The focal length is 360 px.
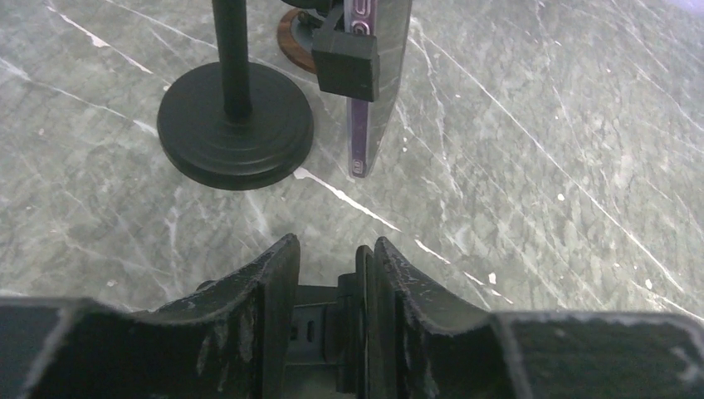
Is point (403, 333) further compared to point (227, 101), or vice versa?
point (227, 101)

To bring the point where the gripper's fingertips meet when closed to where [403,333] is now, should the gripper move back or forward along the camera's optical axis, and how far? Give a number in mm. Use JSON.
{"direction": "back", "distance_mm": 76}

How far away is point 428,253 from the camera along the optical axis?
0.260 metres

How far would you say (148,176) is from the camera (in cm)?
24.2

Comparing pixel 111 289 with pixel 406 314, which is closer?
pixel 406 314

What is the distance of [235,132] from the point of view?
253 millimetres

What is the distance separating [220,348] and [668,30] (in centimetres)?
69.3

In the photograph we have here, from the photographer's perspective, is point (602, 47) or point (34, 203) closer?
point (34, 203)

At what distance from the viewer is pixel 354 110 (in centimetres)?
15.6

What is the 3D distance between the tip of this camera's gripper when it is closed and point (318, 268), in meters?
0.094

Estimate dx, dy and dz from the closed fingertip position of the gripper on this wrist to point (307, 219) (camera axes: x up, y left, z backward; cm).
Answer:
(0.5, 2.5, -10.3)

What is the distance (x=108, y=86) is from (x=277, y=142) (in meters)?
0.138

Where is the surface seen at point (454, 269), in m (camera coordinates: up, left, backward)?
(-0.049, -0.075, -0.258)

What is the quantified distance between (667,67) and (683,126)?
0.341 ft

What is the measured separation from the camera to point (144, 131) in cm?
25.7

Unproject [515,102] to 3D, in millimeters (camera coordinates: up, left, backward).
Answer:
(99, -166, -359)

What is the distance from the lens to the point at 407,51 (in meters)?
0.359

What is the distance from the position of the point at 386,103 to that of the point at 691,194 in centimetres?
36.2

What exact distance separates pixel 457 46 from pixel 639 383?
0.404 metres

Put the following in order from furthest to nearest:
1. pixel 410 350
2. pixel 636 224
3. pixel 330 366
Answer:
pixel 636 224
pixel 330 366
pixel 410 350

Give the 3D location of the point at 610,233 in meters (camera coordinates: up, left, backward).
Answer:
(-0.027, -0.224, -0.306)

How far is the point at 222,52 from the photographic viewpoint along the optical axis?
210 millimetres

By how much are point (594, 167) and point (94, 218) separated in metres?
0.412

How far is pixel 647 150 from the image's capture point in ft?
1.205

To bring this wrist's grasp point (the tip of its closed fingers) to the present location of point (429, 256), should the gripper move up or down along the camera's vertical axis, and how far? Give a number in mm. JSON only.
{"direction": "down", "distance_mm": 22}

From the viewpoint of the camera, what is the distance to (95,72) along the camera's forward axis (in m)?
0.271

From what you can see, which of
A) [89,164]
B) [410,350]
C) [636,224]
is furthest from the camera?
[636,224]
